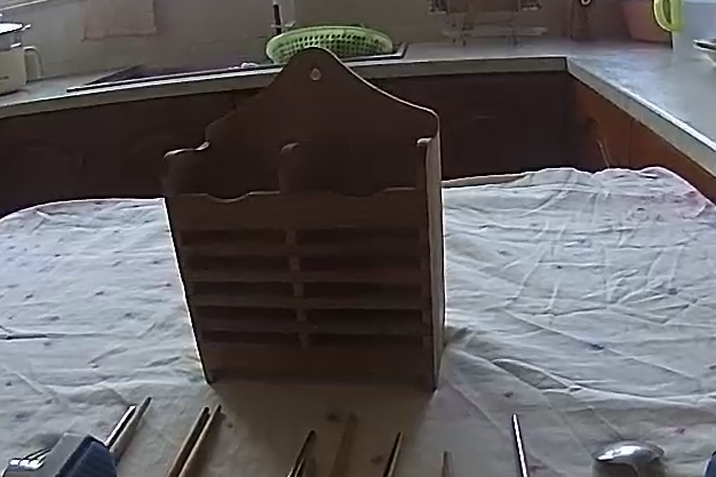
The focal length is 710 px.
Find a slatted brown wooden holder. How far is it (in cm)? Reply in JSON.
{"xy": [310, 243], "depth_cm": 37.4}
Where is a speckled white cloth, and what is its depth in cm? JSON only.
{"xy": [619, 276], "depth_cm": 51.5}
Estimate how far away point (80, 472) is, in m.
0.09
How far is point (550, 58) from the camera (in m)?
1.42
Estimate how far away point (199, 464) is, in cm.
33.6
